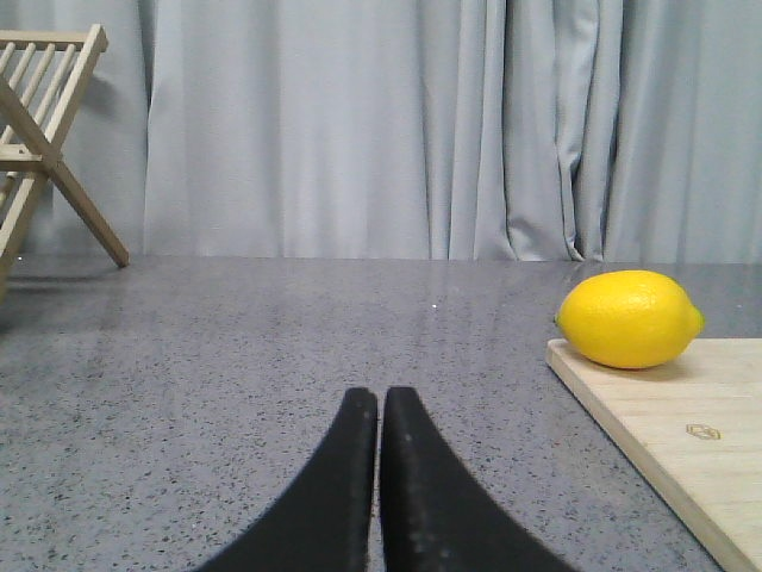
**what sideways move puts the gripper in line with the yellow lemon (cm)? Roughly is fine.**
Right 16 cm

